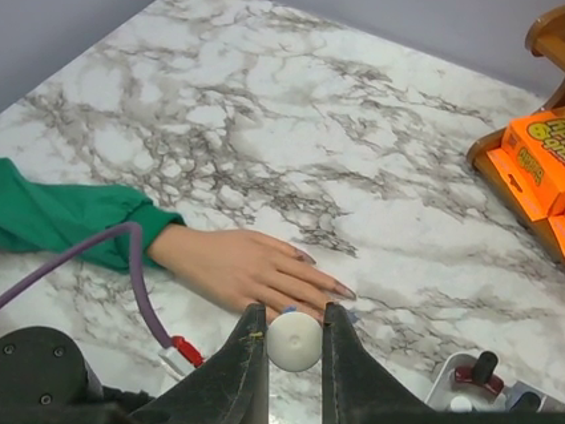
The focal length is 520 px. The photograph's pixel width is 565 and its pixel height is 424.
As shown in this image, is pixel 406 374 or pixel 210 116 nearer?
pixel 406 374

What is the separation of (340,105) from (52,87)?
1.383 feet

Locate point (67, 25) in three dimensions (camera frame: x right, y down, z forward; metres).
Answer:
(-0.324, -0.280, 0.832)

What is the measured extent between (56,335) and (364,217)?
350mm

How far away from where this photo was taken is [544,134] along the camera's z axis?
51.9 centimetres

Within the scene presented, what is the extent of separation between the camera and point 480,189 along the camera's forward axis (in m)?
0.569

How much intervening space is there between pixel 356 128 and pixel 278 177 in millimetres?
120

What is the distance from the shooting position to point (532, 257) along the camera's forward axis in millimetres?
508

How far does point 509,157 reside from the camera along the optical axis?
55.0 cm

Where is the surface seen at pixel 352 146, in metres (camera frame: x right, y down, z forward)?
(0.086, -0.078, 0.633)

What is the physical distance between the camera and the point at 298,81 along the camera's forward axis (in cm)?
71.9

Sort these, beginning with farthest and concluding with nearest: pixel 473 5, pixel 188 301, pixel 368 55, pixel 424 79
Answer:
pixel 368 55, pixel 424 79, pixel 473 5, pixel 188 301

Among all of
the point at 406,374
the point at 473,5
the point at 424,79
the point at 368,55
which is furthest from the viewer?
the point at 368,55

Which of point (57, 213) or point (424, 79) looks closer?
point (57, 213)

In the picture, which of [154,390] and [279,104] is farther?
[279,104]

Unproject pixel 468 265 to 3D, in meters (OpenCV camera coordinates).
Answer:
(0.189, 0.054, 0.514)

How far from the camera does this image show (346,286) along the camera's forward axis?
1.694ft

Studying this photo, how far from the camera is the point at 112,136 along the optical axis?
70.3 cm

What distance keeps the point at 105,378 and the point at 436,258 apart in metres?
0.345

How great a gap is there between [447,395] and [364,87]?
41.8 centimetres

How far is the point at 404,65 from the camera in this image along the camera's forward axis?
71.2 cm

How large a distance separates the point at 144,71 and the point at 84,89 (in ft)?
0.287

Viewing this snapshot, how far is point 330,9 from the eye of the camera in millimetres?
797
